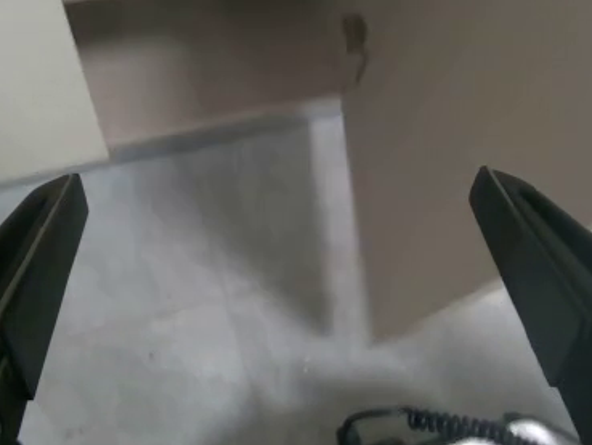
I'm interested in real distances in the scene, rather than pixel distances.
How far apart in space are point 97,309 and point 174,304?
11.6 cm

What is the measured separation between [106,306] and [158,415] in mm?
178

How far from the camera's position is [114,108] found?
74.5 cm

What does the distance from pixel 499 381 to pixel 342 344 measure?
0.822 ft

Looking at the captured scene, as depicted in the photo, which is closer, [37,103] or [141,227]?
[37,103]

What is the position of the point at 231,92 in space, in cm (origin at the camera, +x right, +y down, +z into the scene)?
(-10.3, -20.5, 81.3)

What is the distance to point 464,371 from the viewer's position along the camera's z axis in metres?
0.84

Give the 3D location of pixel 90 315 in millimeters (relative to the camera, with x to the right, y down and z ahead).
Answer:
(-310, 140, 761)

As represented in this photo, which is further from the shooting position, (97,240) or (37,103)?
(97,240)

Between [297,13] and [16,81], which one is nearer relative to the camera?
[16,81]

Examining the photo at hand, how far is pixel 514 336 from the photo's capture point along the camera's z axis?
873 mm

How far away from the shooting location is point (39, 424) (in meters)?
0.69

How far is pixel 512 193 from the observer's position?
0.406ft

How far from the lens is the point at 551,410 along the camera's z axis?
0.83 metres

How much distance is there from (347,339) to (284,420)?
6.05 inches

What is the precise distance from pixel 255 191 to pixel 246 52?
230 mm

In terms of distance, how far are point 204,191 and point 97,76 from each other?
9.77 inches

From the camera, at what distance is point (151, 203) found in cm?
83.6

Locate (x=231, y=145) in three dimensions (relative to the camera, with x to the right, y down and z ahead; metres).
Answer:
(-0.114, -0.135, 0.901)

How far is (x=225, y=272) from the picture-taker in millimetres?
827

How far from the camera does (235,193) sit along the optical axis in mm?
875
